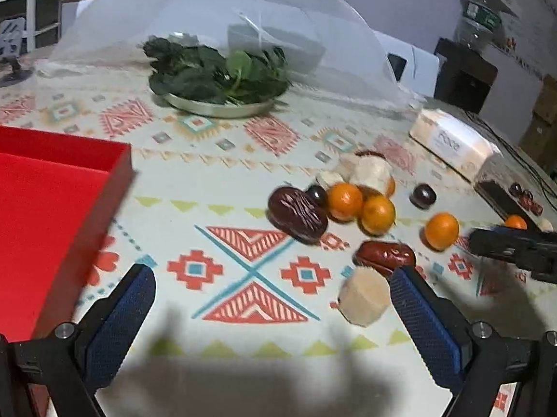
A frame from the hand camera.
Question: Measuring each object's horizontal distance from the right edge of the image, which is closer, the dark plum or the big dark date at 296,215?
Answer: the dark plum

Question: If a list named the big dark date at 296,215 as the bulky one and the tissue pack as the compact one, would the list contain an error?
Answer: yes

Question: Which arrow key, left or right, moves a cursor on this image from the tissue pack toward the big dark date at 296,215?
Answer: left

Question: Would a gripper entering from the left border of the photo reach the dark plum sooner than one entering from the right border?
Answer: no

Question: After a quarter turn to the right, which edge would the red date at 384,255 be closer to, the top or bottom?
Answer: bottom

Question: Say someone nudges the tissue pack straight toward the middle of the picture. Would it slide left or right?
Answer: left

